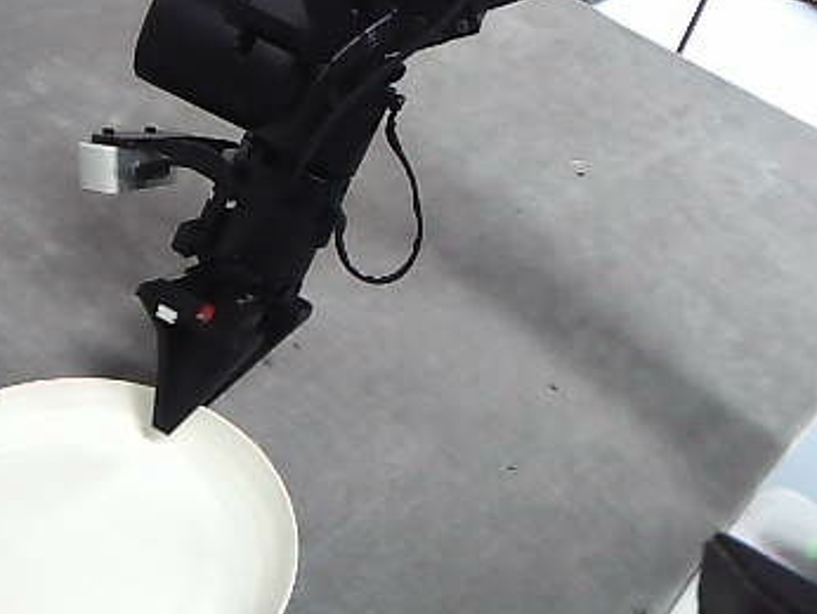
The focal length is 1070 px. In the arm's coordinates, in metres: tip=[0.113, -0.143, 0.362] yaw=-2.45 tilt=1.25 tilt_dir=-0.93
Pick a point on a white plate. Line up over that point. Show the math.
White plate: pixel (105, 560)
Spot straight below the gripper: below the image
Error right in the image ≈ -0.052 m
Error up in the image ≈ 0.249 m
Image right, in the arm's axes = (cos(yaw), sin(yaw)) = (cos(-2.45), sin(-2.45)) = (-0.770, -0.638)
Image up, in the arm's axes = (-sin(yaw), cos(yaw)) = (0.638, -0.770)
Move = error right · image right + error up · image up = -0.052 · (-0.770, -0.638) + 0.249 · (0.638, -0.770) = (0.199, -0.159) m
Target = tip + move = (0.113, -0.143) + (0.199, -0.159) = (0.312, -0.302) m
Distance to move = √(0.199² + (-0.159)²) = 0.255 m
Lined up before the move (within 0.02 m)? 0.255 ≥ 0.02, so no
